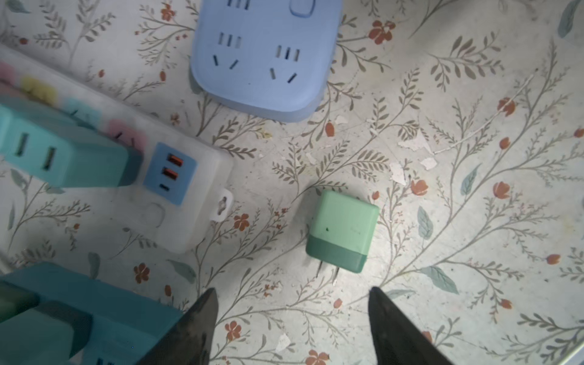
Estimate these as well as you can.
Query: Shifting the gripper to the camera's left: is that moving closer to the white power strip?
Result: yes
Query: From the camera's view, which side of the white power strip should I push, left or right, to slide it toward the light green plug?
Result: left
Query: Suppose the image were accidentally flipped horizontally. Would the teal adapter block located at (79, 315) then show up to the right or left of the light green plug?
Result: right
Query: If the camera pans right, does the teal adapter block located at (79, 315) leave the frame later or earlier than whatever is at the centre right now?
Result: earlier
